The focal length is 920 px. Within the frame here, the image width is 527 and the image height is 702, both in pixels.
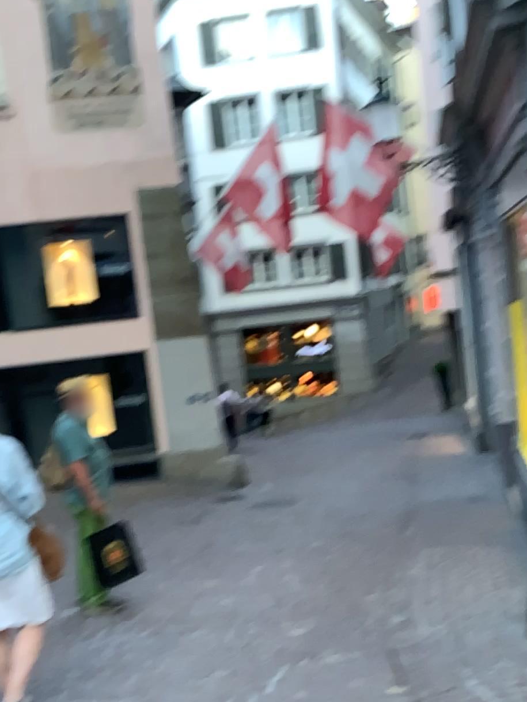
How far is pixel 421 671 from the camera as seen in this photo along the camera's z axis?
4.20m

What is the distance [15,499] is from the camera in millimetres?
4280

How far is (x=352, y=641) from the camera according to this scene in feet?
15.1

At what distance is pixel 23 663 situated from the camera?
166 inches
